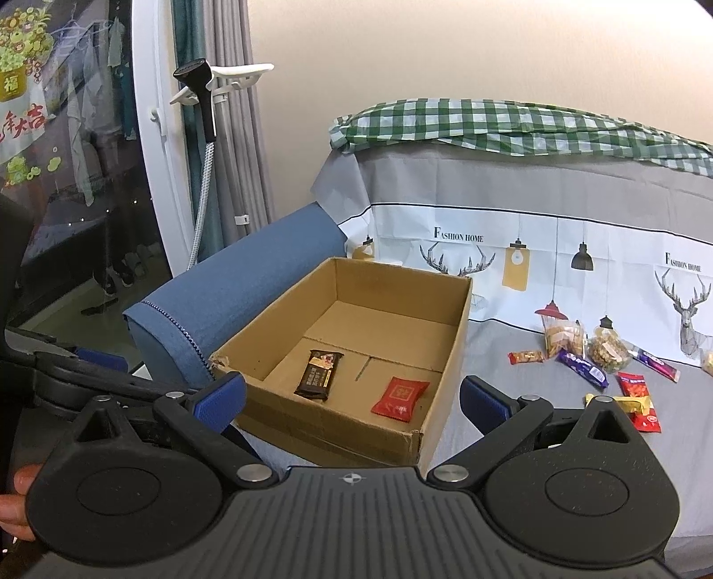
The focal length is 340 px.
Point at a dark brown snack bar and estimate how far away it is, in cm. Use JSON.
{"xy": [320, 374], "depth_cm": 48.2}
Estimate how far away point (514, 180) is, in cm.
69.7
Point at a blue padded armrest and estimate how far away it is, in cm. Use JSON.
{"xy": [232, 303], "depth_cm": 50.7}
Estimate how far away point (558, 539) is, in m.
0.034
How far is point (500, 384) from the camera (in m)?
0.489
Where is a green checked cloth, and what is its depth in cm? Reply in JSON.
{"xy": [512, 129], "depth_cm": 65.9}
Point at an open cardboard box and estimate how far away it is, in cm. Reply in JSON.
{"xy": [454, 348], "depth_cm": 38.9}
